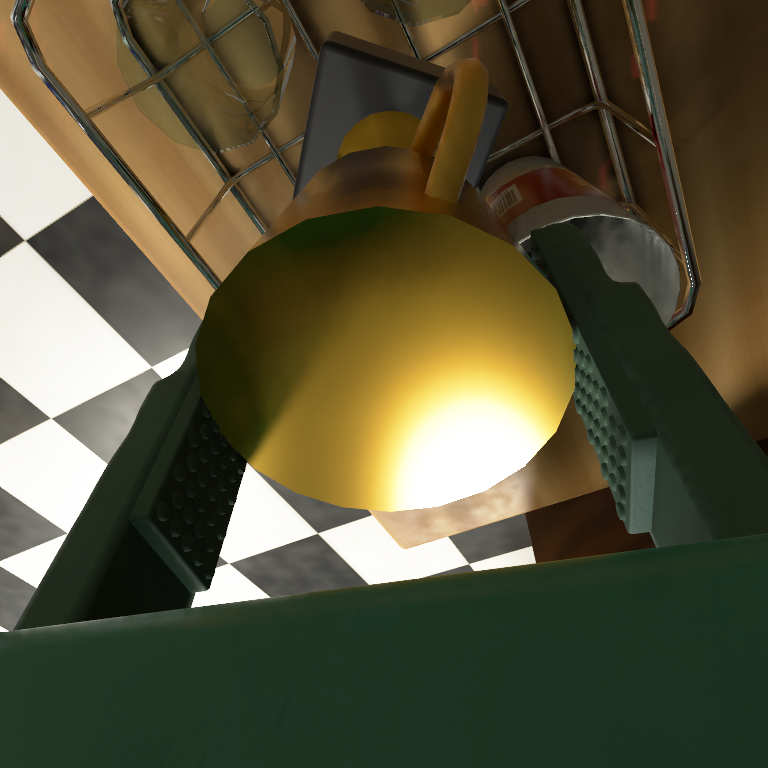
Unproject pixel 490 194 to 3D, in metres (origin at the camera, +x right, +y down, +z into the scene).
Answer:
(0.055, -0.098, 0.284)

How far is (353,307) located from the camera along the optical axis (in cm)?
9.3

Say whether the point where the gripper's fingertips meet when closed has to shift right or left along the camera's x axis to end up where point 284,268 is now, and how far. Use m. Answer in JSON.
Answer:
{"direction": "left", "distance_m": 0.018}

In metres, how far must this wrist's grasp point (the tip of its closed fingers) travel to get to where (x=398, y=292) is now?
0.054

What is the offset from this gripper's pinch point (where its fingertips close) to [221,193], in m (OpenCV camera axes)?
(-0.090, -0.079, 0.152)

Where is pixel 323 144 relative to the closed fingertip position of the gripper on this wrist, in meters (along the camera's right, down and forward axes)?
(-0.025, -0.066, 0.062)

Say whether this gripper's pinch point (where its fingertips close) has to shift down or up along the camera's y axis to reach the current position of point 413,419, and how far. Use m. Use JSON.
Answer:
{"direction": "down", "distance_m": 0.032}

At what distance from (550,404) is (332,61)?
0.495 ft

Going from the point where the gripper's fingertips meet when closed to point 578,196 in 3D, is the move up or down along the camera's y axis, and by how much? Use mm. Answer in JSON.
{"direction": "up", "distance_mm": 52}

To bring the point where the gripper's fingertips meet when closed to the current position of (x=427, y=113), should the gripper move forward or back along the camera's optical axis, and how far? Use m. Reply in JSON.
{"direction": "back", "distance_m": 0.024}

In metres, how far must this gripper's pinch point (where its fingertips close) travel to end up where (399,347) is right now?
0.050

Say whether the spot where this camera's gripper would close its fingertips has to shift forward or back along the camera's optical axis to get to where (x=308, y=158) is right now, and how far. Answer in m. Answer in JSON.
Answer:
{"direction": "forward", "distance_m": 0.065}

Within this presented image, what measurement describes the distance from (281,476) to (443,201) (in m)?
0.067

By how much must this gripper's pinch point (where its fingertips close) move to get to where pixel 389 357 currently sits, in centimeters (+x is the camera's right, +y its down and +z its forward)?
(-0.1, 2.0, -4.5)

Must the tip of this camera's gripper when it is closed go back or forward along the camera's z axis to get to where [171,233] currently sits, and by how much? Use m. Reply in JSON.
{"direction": "forward", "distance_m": 0.098}

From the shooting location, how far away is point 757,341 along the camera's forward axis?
1.244 feet

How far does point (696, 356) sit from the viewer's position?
0.388 metres

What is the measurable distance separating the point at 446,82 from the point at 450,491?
3.26 inches

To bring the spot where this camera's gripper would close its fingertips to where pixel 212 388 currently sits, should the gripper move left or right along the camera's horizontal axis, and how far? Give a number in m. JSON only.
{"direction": "left", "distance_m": 0.035}

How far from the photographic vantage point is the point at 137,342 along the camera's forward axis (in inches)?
36.12
